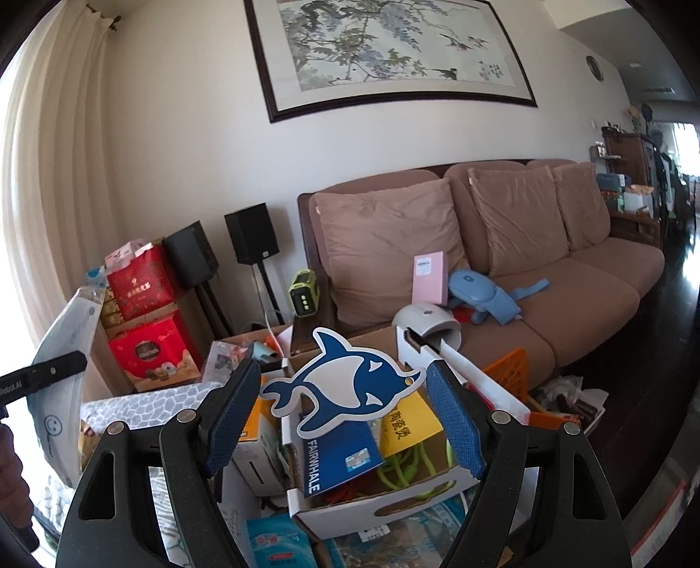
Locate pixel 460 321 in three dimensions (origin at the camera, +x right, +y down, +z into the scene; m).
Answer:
(0.383, 0.101, 0.818)

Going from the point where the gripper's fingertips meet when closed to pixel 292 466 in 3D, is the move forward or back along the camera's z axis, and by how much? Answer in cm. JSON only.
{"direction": "forward", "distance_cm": 7.1}

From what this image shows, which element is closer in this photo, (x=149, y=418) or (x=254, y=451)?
(x=254, y=451)

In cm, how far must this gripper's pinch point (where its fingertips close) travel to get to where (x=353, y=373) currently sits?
0.8

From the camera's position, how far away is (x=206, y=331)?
1053 millimetres

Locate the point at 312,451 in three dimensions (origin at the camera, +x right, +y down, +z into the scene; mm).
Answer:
(-30, 158, 229)

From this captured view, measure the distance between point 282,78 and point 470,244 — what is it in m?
1.17

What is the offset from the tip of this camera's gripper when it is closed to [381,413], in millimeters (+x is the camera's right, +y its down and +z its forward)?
(16, 17, -20)

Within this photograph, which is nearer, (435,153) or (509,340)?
(509,340)

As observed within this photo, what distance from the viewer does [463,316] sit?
828 mm

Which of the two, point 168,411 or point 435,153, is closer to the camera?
point 168,411

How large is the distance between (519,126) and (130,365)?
2337 millimetres

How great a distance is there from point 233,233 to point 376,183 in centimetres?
62.0

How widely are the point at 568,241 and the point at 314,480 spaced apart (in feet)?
4.97

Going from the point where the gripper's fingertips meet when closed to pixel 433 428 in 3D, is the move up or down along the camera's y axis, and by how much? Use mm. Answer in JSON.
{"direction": "down", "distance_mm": 82}

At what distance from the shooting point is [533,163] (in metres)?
1.10

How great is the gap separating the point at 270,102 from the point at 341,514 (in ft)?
4.59

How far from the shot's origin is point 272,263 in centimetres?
124.6

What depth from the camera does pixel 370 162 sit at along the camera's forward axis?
1.17 metres

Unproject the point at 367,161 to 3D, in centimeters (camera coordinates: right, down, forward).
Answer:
(11.5, -60.5, 116.6)

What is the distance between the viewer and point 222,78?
3.050ft

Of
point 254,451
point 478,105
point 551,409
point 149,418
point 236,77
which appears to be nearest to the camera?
point 254,451

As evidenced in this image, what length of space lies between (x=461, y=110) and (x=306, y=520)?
1.66m

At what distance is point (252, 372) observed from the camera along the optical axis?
104 mm

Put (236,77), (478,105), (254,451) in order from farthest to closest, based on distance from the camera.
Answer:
(478,105) → (236,77) → (254,451)

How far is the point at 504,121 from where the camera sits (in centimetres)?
116.4

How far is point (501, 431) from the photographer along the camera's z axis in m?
0.06
